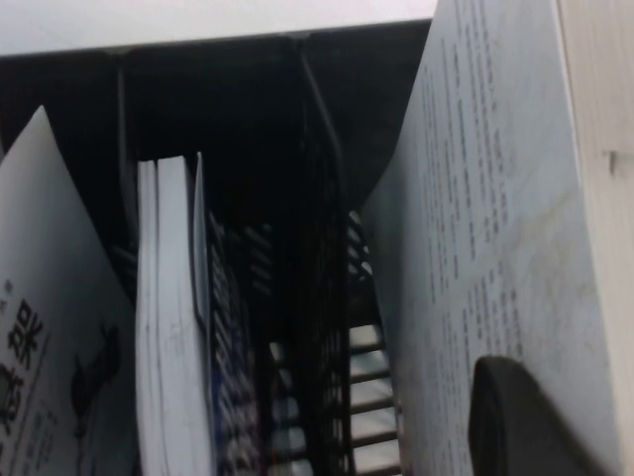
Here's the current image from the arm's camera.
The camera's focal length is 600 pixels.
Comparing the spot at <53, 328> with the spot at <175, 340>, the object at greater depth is the spot at <53, 328>.
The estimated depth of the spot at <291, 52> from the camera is 27.6 centimeters.
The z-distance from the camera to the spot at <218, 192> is 33.9 centimeters.
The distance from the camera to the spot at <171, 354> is 19.1 centimeters.
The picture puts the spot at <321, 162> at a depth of 27.7 centimeters.
